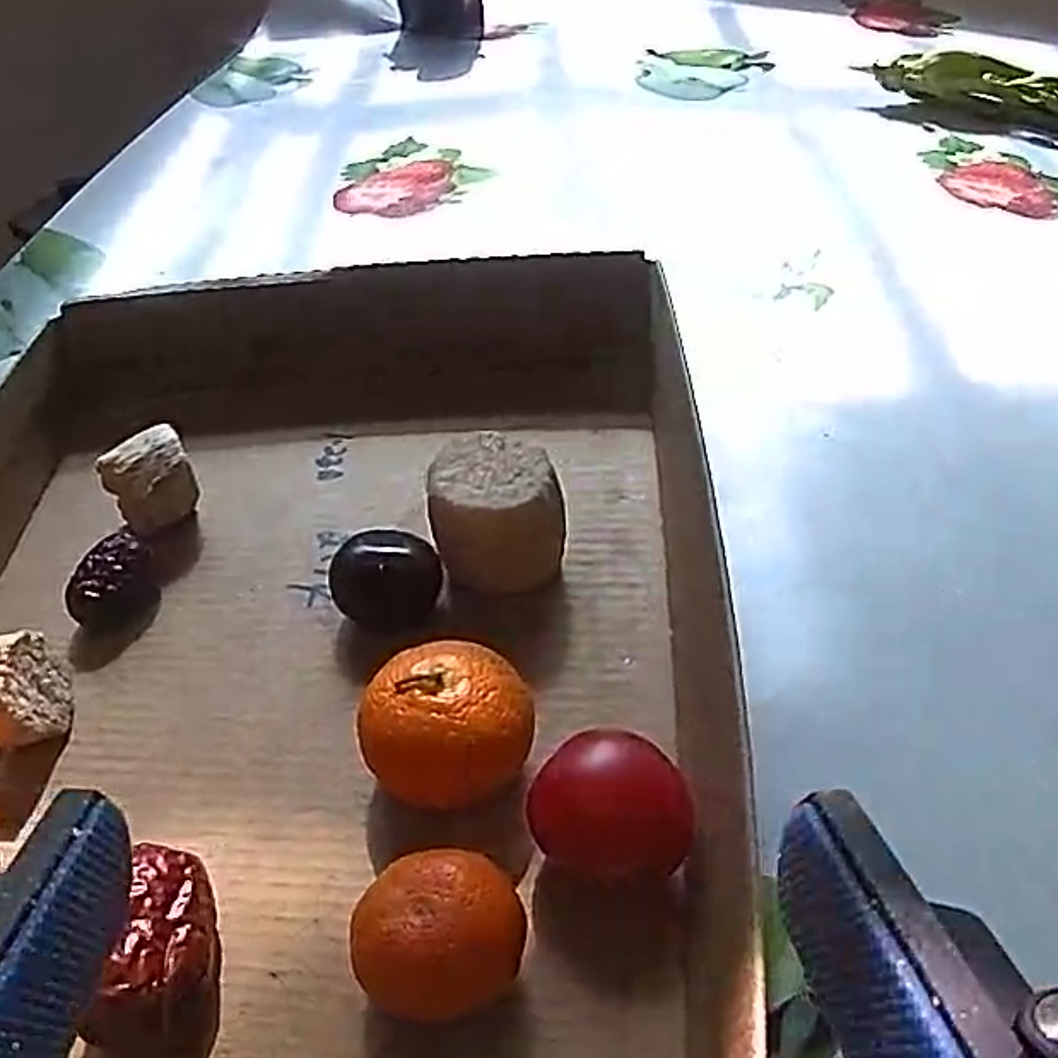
Q: Tell me the width of the red tomato at (609, 807) in the real world. (Unit: centimetres) Reply in plain English.
A: 3.2 cm or so.
Q: What's the distance from my viewpoint to the dark plum at (387, 576) in centimetres? Reply in plain English.
A: Somewhere near 24.5 cm.
Q: Tell me how far into the scene the red tomato at (609, 807) sits, measured from the camera. (Unit: centimetres) Reply in plain English.
A: Looks like 18.5 cm.
Q: depth of the shallow cardboard tray at (711, 568)
(Unit: centimetres) Reply in plain English.
A: Depth: 21.7 cm.
